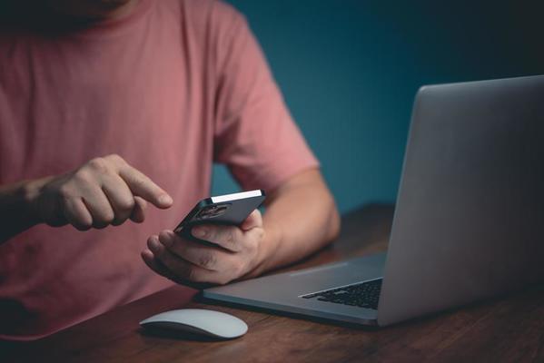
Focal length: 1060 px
The object referred to as the computer mouse seen at (198, 323) is roughly 11.0 cm long.
The scene depth at the smartphone is 115.3 cm.
